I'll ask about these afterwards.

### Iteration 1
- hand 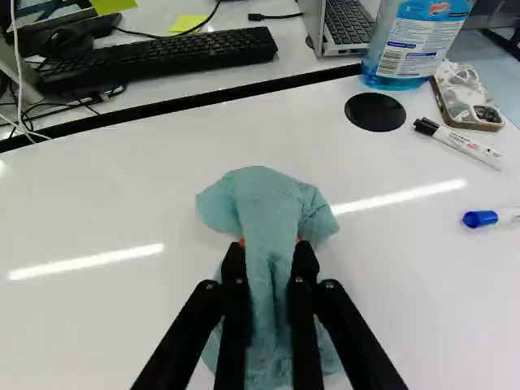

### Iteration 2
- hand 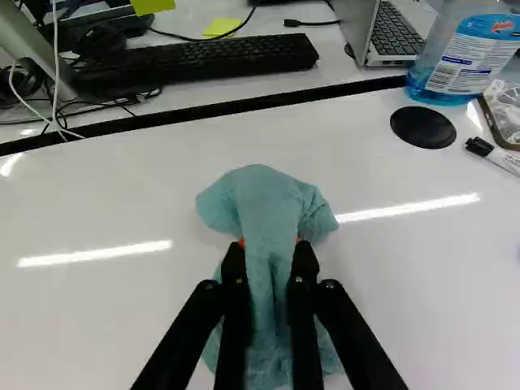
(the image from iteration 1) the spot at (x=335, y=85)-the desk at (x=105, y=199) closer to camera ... the desk at (x=105, y=199)
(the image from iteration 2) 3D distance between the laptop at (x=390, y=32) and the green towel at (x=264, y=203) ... 47 cm
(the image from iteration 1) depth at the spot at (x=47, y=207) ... 25 cm
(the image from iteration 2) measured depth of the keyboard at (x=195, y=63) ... 33 cm
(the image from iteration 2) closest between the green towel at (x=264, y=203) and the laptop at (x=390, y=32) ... the green towel
